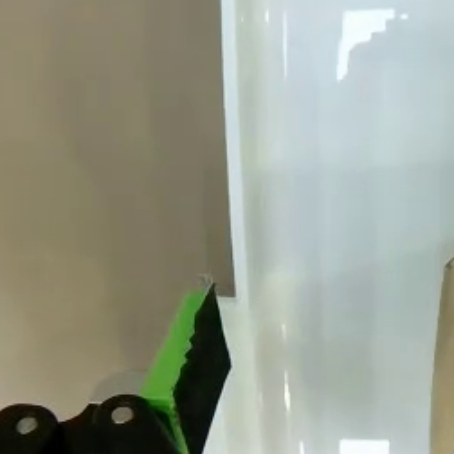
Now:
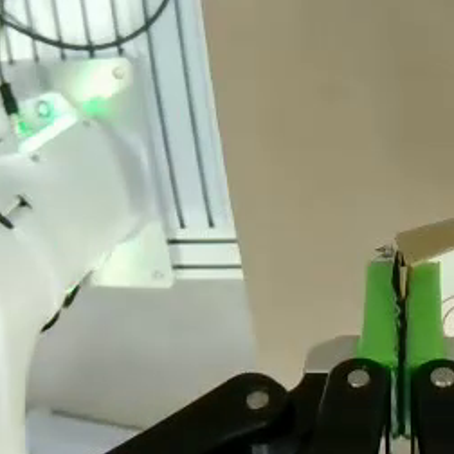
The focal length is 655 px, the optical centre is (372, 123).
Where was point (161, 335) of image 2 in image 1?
hidden
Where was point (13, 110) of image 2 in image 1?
out of view
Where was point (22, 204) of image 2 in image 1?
out of view
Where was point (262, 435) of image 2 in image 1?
on the gripper
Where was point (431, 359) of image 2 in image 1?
on the gripper
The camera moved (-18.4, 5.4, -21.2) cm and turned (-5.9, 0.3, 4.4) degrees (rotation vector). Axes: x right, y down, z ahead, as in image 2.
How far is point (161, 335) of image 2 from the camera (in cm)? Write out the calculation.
In image 1: hidden, so can't triangulate
Depth: about 147.2 cm
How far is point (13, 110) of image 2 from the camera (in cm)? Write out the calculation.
In image 1: out of view, so can't triangulate
Depth: about 51.6 cm
